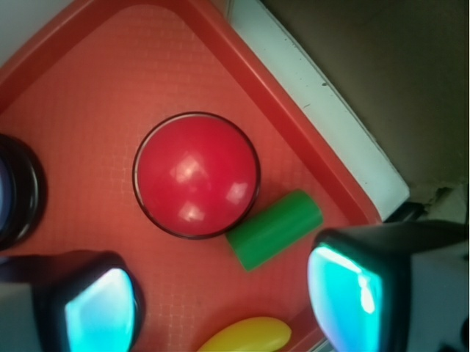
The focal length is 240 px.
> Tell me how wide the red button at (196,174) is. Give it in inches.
around 3.1 inches
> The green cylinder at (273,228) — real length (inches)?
around 2.5 inches
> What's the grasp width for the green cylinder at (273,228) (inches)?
around 1.2 inches
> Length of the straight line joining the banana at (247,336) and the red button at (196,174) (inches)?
around 4.8 inches
